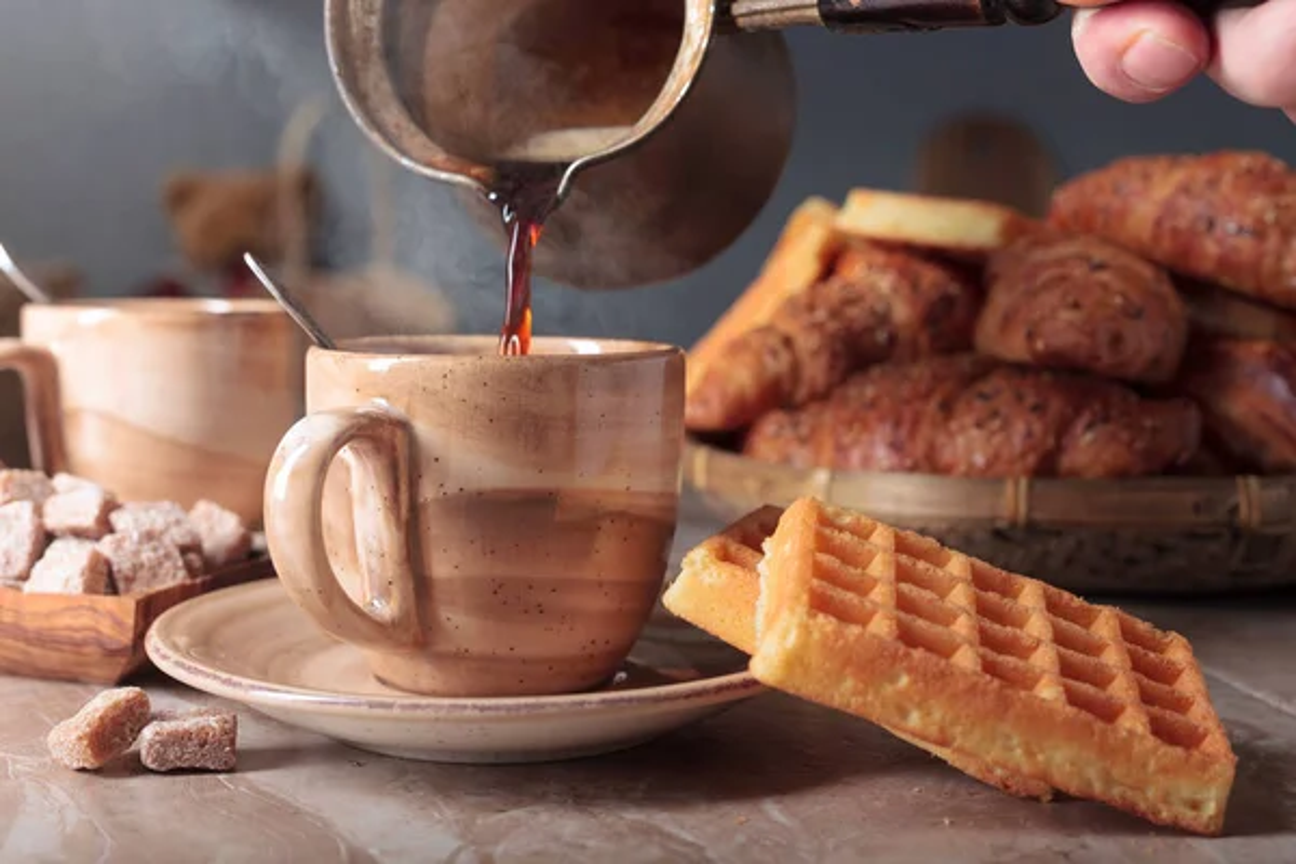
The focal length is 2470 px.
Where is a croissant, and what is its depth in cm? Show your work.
Pixel: (981, 424)
Endpoints: (757, 424), (1197, 428)
Apparent size = √((1197 − 757)² + (428 − 424)²) = 440 px
True size ≈ 13.8 cm
Depth = focal length × true size ÷ apparent size = 2470 × 13.8 ÷ 440 = 77.5 cm
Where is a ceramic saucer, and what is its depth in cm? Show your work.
Pixel: (435, 726)
Endpoints: (150, 657), (759, 692)
Apparent size = √((759 − 150)² + (692 − 657)²) = 610 px
True size ≈ 14.0 cm
Depth = focal length × true size ÷ apparent size = 2470 × 14.0 ÷ 610 = 56.7 cm
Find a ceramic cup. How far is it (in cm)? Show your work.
Pixel: (482, 506)
Endpoints: (266, 532), (677, 484)
Apparent size = √((677 − 266)² + (532 − 484)²) = 414 px
True size ≈ 9.7 cm
Depth = focal length × true size ÷ apparent size = 2470 × 9.7 ÷ 414 = 57.9 cm
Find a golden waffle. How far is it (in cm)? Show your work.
Pixel: (990, 668)
Endpoints: (765, 569), (1232, 772)
Apparent size = √((1232 − 765)² + (772 − 569)²) = 509 px
True size ≈ 11.3 cm
Depth = focal length × true size ÷ apparent size = 2470 × 11.3 ÷ 509 = 54.8 cm
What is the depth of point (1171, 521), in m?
0.74
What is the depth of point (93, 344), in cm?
73.0
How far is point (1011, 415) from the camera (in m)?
0.77
